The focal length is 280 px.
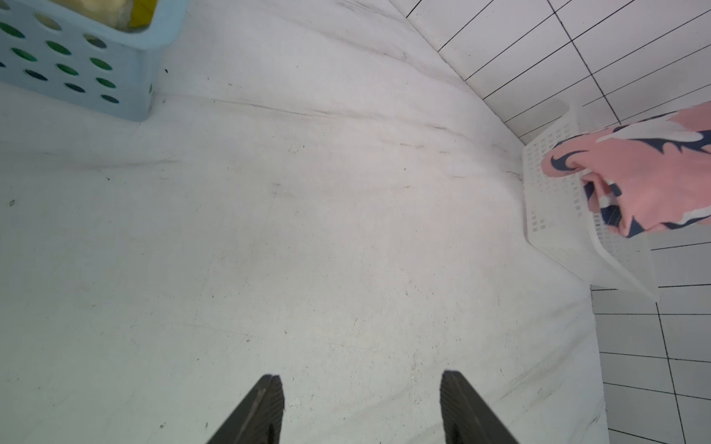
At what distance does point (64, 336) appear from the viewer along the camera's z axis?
0.473 feet

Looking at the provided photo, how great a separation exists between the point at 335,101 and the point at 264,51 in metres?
0.082

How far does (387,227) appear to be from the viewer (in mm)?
311

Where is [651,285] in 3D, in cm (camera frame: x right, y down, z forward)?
(59.1, 11.9, 57.5)

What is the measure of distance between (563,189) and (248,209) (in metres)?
0.483

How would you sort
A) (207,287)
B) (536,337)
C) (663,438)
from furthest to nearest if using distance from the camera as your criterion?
(663,438) → (536,337) → (207,287)

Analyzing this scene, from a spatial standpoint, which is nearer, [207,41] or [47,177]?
[47,177]

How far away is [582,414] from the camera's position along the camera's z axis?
20.13 inches

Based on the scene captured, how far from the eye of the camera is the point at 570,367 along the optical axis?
1.708 feet

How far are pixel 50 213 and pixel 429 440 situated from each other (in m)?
0.352

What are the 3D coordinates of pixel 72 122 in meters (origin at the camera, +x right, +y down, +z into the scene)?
(-0.173, -0.057, 0.164)

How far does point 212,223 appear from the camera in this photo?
0.660ft

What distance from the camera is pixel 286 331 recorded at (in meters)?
0.218

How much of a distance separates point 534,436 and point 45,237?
1.871 ft

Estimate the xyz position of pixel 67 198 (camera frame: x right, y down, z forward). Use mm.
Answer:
(-167, -13, 156)

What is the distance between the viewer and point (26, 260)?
0.141 metres

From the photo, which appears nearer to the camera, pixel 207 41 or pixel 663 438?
pixel 207 41

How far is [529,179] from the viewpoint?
0.527m

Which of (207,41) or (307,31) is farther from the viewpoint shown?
(307,31)

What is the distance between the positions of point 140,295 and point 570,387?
656mm

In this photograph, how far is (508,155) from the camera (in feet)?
1.813

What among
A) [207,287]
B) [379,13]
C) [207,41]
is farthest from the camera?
[379,13]

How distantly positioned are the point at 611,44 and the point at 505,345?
1.501 ft
